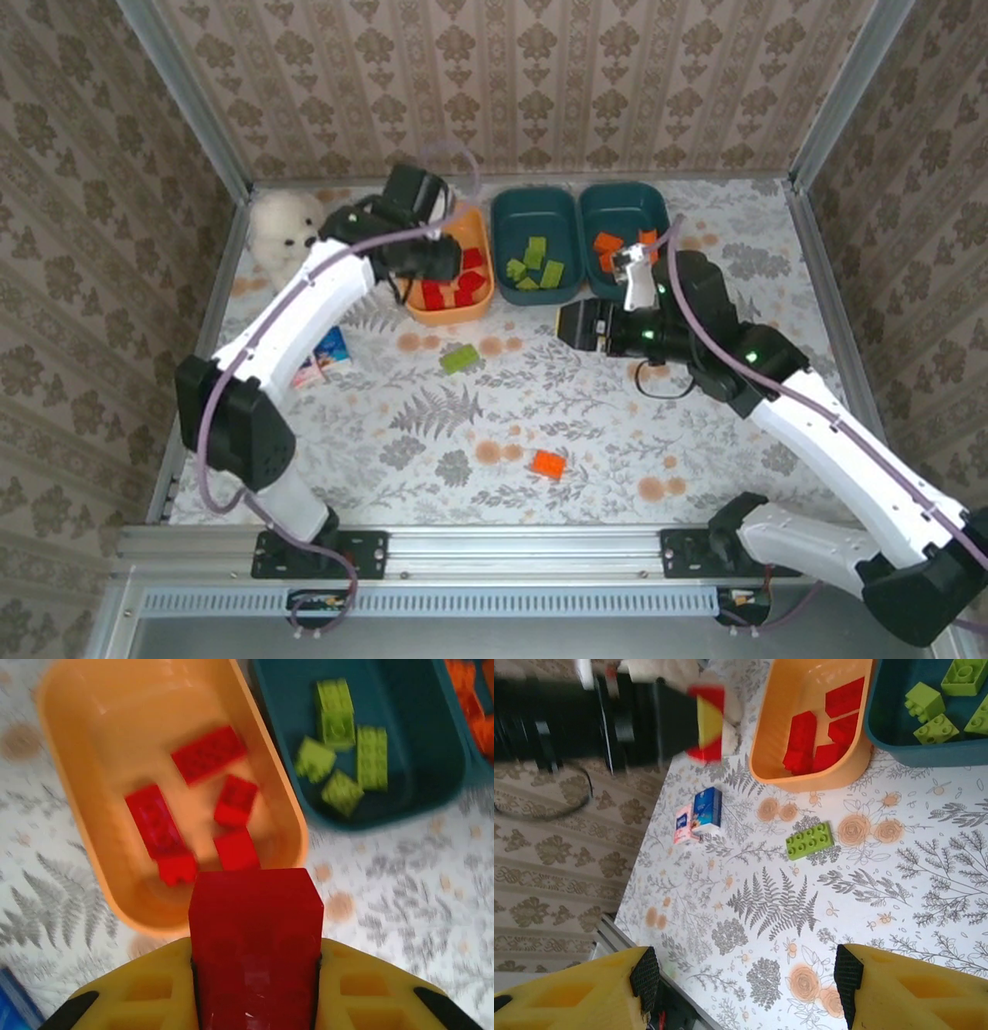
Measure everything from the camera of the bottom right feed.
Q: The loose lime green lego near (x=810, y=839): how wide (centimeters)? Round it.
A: My estimate is 3 centimeters.
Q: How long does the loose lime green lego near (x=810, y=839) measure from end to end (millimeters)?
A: 65 millimeters.
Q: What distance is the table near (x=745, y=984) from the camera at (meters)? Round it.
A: Its depth is about 0.41 meters.
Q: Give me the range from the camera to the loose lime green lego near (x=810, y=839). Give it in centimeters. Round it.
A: 39 centimeters, roughly.
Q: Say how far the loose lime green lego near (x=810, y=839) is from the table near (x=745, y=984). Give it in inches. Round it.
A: Roughly 8 inches.
